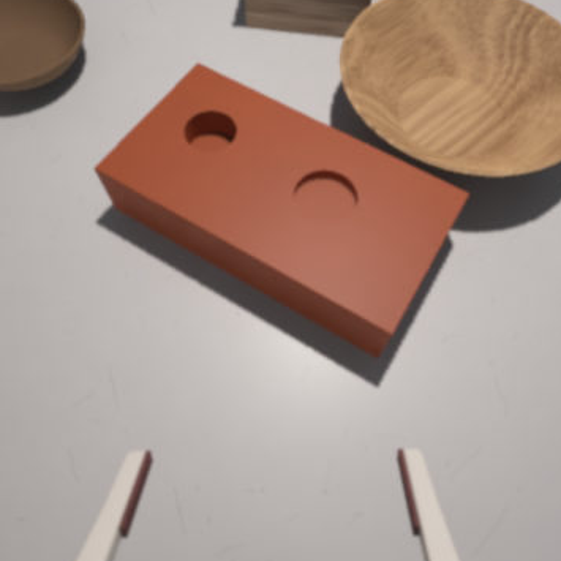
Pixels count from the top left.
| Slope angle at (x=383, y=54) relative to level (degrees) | 42 |
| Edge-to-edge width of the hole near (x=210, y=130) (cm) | 3.5 |
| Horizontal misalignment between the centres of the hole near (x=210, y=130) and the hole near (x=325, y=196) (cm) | 9.0 |
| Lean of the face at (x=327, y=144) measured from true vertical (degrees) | 90 |
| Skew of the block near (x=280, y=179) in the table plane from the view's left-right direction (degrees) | 32 |
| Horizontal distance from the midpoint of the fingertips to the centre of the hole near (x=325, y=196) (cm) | 16.5 |
